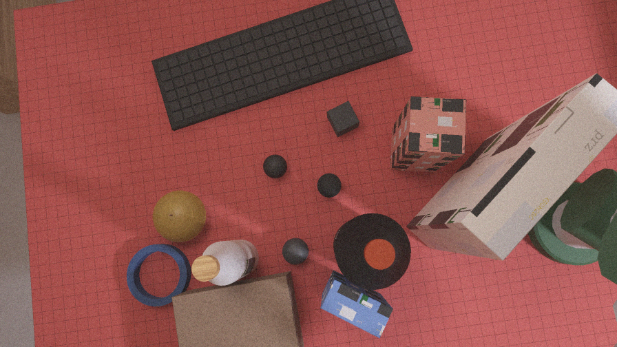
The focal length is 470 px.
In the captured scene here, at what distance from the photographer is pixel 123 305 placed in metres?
0.781

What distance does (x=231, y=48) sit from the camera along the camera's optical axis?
2.667 ft

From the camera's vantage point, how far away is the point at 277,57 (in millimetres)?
804

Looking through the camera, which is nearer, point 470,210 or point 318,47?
point 470,210

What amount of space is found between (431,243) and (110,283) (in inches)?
20.81

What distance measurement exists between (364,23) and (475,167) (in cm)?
32.6

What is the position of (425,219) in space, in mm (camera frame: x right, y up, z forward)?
(164, -64, 660)

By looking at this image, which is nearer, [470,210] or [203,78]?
[470,210]

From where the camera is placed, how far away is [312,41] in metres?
0.806

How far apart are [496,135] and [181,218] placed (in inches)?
19.67

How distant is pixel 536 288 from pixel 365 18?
1.734ft

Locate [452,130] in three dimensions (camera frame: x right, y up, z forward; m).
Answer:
(0.186, 0.055, 0.604)

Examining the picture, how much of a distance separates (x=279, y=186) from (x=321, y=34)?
0.272m

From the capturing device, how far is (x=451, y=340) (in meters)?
0.751

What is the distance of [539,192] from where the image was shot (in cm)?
45.2

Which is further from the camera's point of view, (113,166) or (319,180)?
(113,166)

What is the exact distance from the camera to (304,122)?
805 millimetres

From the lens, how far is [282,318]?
68.3 cm

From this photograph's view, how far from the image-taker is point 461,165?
78.4 cm

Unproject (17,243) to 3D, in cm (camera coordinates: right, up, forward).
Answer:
(-102.1, -24.5, 164.8)

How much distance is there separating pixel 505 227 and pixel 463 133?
185mm
